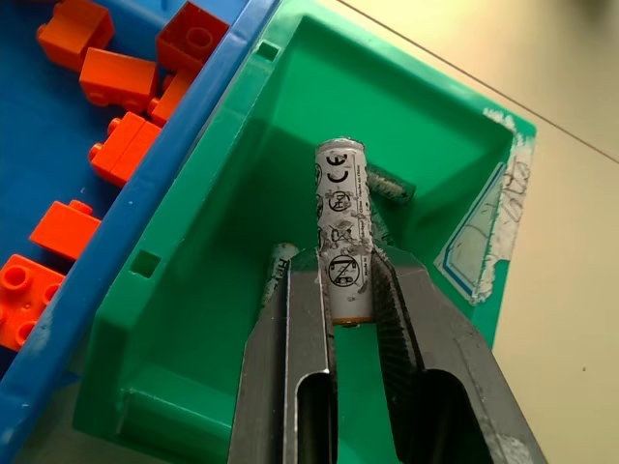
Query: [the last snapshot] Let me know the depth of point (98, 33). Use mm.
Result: About 192 millimetres.
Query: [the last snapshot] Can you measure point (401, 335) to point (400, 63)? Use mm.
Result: About 133 millimetres.
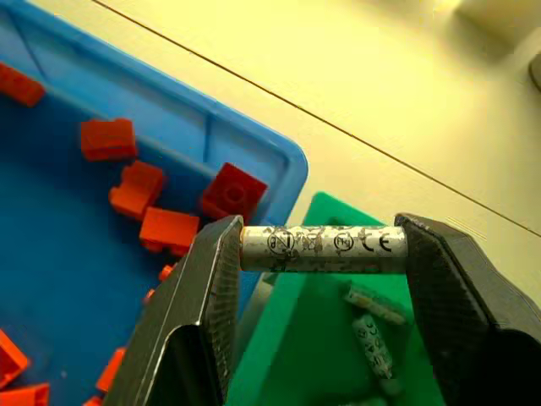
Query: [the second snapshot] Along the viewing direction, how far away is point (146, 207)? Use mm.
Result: About 203 millimetres.
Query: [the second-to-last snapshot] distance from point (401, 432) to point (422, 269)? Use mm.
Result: About 31 millimetres.
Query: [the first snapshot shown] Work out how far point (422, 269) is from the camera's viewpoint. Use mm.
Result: About 78 millimetres.
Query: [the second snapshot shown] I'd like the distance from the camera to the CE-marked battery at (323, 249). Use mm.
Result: About 94 millimetres.
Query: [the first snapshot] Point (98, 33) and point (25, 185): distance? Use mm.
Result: About 85 millimetres.
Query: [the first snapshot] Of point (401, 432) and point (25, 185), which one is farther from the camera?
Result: Point (25, 185).
